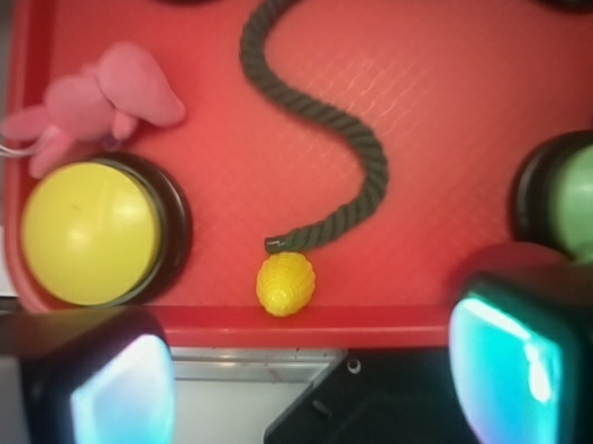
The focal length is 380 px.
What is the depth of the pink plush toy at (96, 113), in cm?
19.2
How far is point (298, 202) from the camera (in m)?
0.206
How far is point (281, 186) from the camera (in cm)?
20.6
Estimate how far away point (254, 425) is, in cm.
20.1
